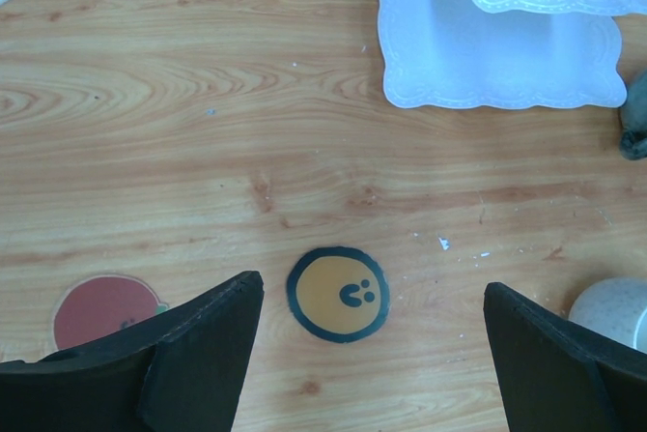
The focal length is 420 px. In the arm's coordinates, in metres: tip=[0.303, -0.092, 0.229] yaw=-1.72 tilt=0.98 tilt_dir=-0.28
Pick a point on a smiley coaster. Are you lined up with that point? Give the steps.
Smiley coaster: pixel (337, 283)
Spot straight below the gripper: (324, 279)
Gap right in the picture ~ 0.012 m
Gap up in the picture ~ -0.003 m
Picture right, in the arm's axes = (cos(yaw), sin(yaw)) = (cos(-1.72), sin(-1.72)) = (-0.149, -0.989)
Picture up, in the arm's axes = (-sin(yaw), cos(yaw)) = (0.989, -0.149)
Move = gap right * picture right + gap up * picture up = 0.012 * (-0.149, -0.989) + (-0.003) * (0.989, -0.149) = (-0.005, -0.011) m
Goal = tip + move = (0.303, -0.092) + (-0.005, -0.011) = (0.298, -0.103) m
Distance to move = sqrt((-0.005)**2 + (-0.011)**2) = 0.012 m
Lined up (within 0.02 m)? 0.012 < 0.02, so yes
